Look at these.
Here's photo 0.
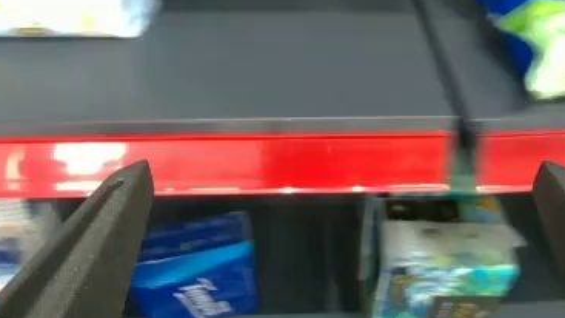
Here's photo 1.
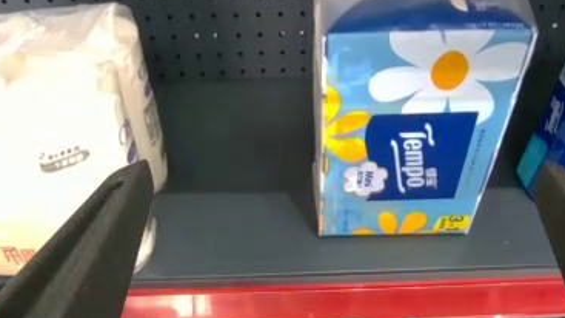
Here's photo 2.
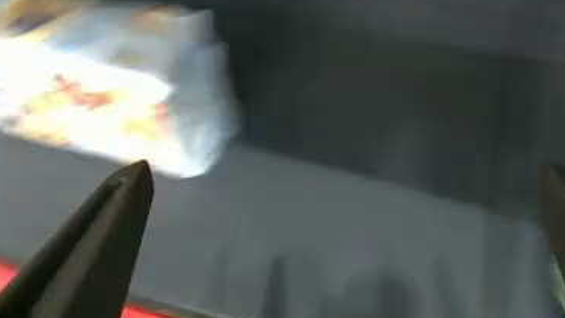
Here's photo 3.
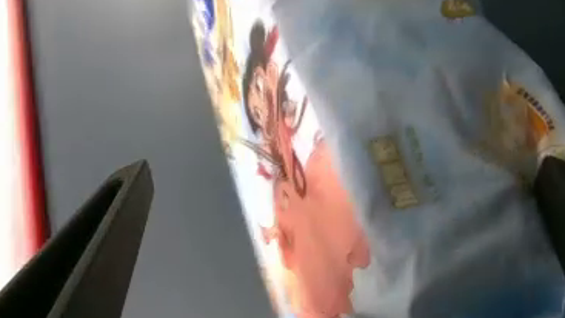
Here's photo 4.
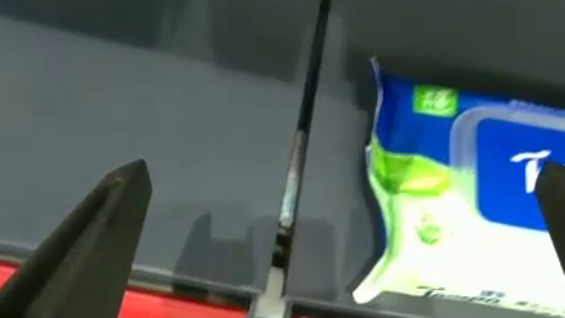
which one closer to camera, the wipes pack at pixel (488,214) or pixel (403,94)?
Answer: It looks like the wipes pack at pixel (488,214) is nearer.
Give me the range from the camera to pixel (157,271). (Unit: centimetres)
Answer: That's 24 centimetres.
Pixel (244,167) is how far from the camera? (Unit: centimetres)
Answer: I'd say 27 centimetres.
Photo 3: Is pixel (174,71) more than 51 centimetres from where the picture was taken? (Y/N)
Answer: N
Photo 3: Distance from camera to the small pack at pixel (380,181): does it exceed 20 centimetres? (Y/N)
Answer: N
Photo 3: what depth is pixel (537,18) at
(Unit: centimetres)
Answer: It's roughly 25 centimetres from the lens.
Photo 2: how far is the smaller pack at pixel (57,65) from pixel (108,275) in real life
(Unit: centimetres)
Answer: About 25 centimetres.
